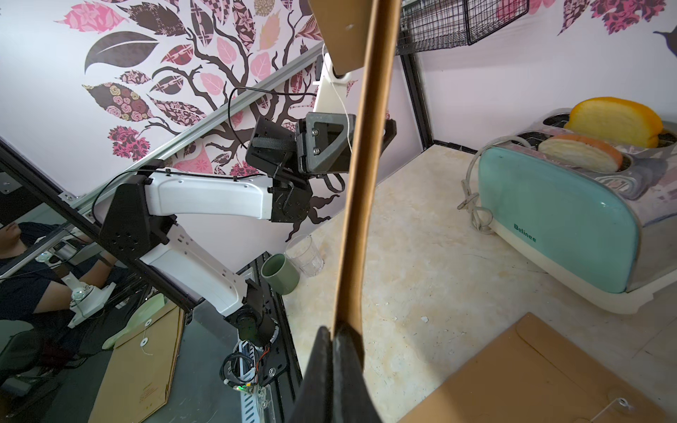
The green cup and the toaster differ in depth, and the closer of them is the toaster.
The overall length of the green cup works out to 11.2 centimeters.
